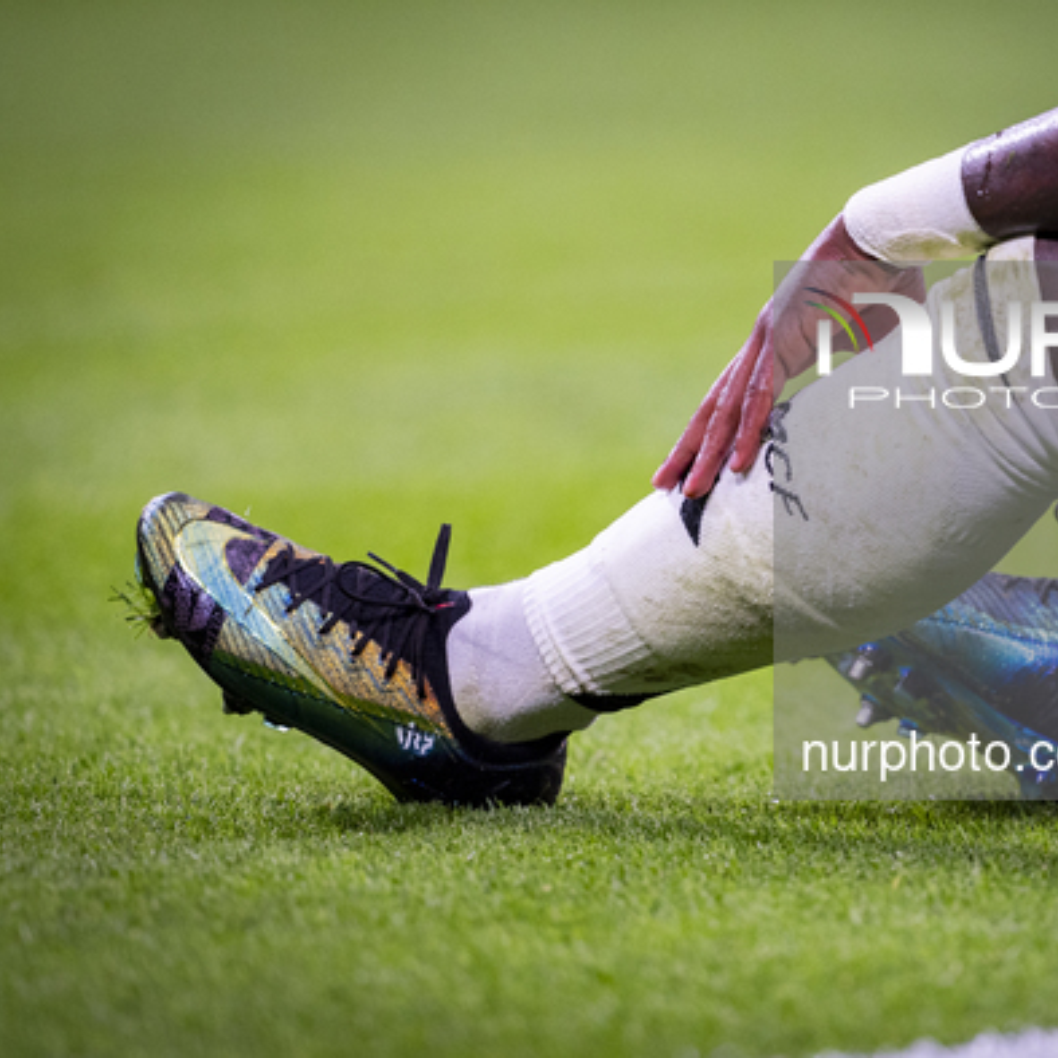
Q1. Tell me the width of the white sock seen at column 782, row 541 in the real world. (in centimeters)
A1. About 11 cm across.

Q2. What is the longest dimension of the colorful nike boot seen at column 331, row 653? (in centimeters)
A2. around 29 cm

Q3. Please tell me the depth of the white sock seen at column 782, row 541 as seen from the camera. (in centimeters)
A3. Around 120 cm.

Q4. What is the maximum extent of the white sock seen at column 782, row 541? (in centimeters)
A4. Looks like 37 cm.

